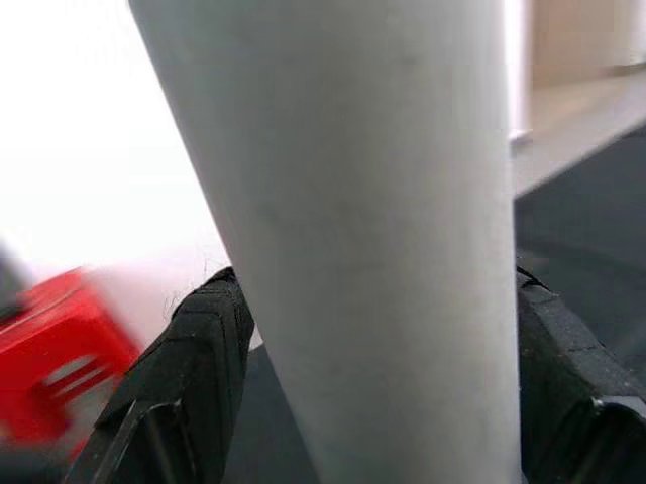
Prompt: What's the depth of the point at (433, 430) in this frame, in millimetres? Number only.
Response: 57

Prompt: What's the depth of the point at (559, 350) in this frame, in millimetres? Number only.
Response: 63

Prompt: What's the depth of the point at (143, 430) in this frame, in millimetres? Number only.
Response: 56

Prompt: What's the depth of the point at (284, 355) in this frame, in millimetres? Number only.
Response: 57

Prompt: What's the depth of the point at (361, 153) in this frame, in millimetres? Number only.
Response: 39

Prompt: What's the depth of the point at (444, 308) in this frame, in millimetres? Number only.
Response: 50

